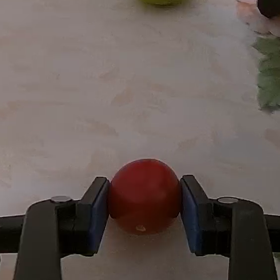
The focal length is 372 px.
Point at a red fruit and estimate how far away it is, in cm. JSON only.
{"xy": [144, 196], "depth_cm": 13.5}
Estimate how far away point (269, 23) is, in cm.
25.4
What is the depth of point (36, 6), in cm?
26.5
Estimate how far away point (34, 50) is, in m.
0.234
